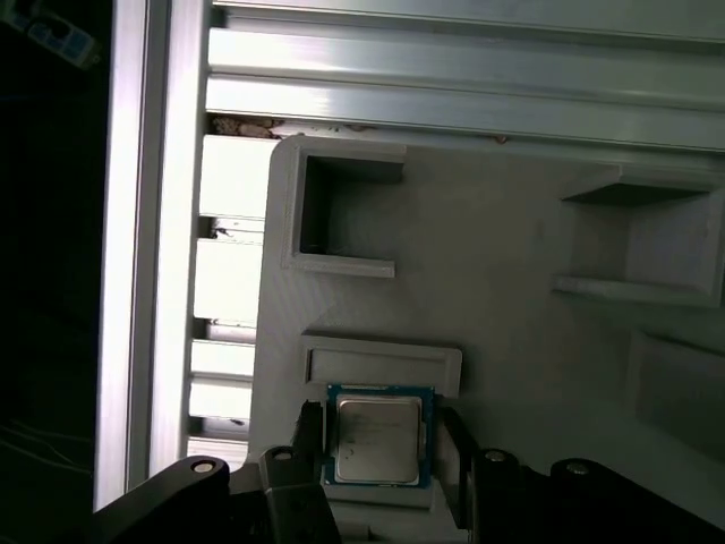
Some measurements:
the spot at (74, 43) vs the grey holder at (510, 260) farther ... The spot at (74, 43)
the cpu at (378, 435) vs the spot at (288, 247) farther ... The cpu at (378, 435)
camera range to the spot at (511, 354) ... 6.6 in
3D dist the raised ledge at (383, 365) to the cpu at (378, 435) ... 1.0 in
